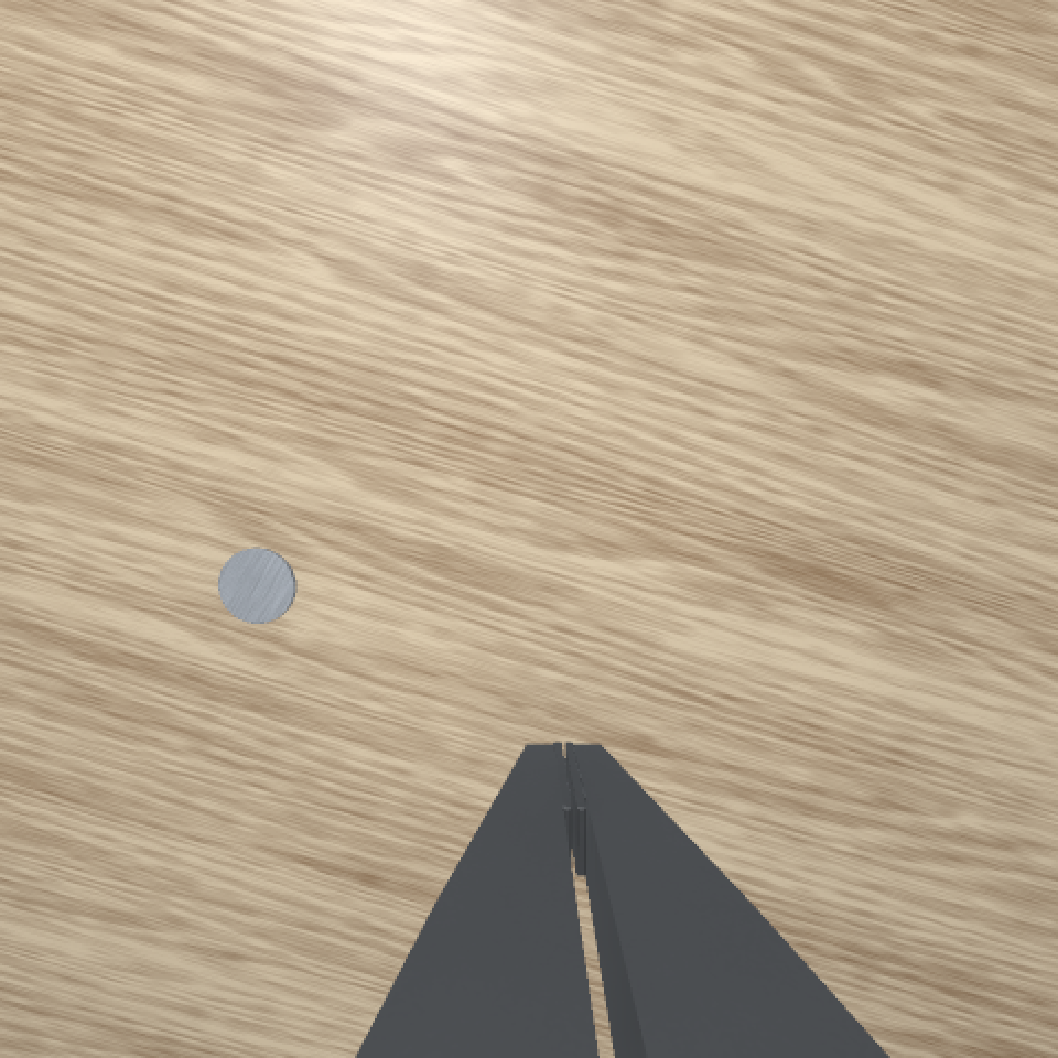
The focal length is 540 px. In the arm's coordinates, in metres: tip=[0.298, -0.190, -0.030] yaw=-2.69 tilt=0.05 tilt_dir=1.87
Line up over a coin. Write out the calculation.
Coin: pixel (256, 585)
Where the gripper would land: (556, 715)
Error right in the picture ≈ -0.090 m
Error up in the picture ≈ 0.041 m
Picture right, in the arm's axes = (cos(yaw), sin(yaw)) = (cos(-2.69), sin(-2.69)) = (-0.900, -0.436)
Picture up, in the arm's axes = (-sin(yaw), cos(yaw)) = (0.436, -0.900)
Move = error right * picture right + error up * picture up = -0.090 * (-0.900, -0.436) + 0.041 * (0.436, -0.900) = (0.099, 0.002) m
New position = tip + move = (0.298, -0.190) + (0.099, 0.002) = (0.397, -0.188) m
Length of the move = sqrt(0.099^2 + 0.002^2) = 0.099 m
Lined up to begin with (within 0.02 m)? 0.099 >= 0.02, so no
